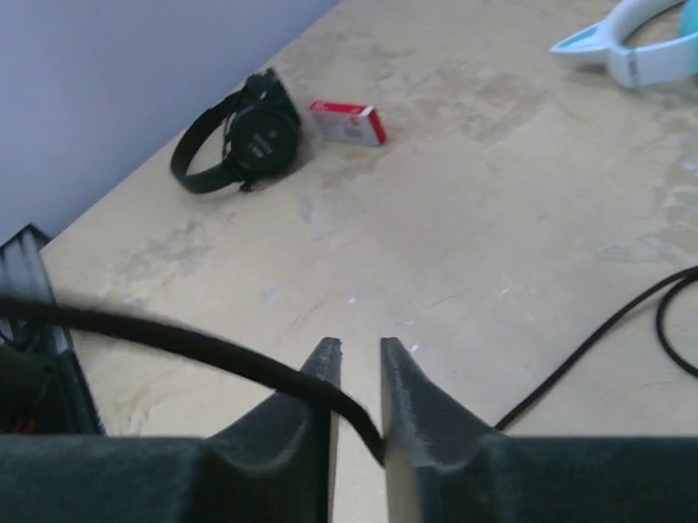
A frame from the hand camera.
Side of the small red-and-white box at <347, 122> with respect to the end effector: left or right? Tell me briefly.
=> The small red-and-white box? left.
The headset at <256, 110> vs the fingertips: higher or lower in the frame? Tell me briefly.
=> In the frame, the headset at <256, 110> appears higher than the fingertips.
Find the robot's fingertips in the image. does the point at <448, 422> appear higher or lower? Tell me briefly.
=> In the image, the point at <448, 422> appears lower than the robot's fingertips.
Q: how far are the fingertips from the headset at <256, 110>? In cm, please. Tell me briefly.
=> It's 40.9 centimetres.
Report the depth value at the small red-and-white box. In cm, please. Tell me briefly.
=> The camera is 49.7 centimetres from the small red-and-white box.
